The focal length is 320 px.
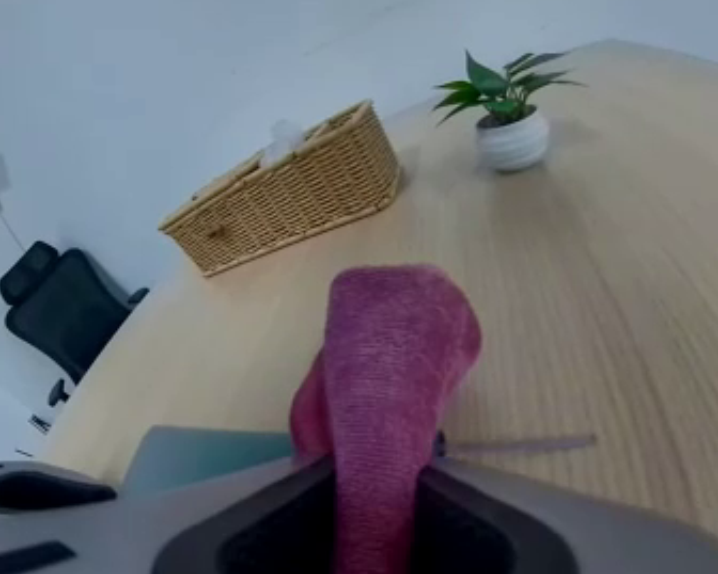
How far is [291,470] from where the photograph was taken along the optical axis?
86 millimetres

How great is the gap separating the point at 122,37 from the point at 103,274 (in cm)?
122.4

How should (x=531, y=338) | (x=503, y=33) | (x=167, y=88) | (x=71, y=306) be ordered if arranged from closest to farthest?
(x=531, y=338) < (x=503, y=33) < (x=167, y=88) < (x=71, y=306)

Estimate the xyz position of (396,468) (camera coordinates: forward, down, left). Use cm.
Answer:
(8.2, 5.1, -1.0)

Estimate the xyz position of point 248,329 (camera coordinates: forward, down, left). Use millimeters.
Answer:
(278, 38, 98)

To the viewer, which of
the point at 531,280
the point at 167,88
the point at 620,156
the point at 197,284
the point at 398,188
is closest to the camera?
the point at 531,280

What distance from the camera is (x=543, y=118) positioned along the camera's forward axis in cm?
22.3

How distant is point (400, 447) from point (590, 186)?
0.728ft

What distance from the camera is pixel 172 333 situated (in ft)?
1.20

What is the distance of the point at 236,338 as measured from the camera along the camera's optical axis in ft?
0.91

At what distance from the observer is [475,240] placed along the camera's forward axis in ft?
0.70

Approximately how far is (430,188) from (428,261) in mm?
119

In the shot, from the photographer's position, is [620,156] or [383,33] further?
[383,33]

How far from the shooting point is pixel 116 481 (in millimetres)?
210

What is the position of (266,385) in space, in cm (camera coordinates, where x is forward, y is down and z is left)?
(21.0, 6.7, 6.4)

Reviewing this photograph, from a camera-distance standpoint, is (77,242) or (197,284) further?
(77,242)

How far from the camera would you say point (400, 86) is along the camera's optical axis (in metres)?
0.71

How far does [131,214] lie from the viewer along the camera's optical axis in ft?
3.88

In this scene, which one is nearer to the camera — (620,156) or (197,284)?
(620,156)

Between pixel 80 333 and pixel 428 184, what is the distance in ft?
5.95

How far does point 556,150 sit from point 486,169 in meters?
0.07

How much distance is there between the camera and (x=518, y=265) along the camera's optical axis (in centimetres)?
17.7

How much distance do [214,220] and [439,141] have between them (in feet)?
1.01
